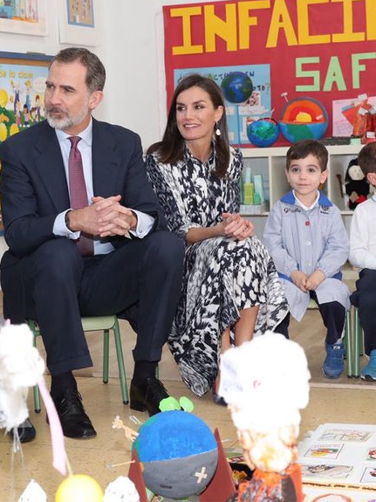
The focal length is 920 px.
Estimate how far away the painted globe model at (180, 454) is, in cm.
191.1
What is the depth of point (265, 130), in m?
6.059
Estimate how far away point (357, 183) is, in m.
5.684
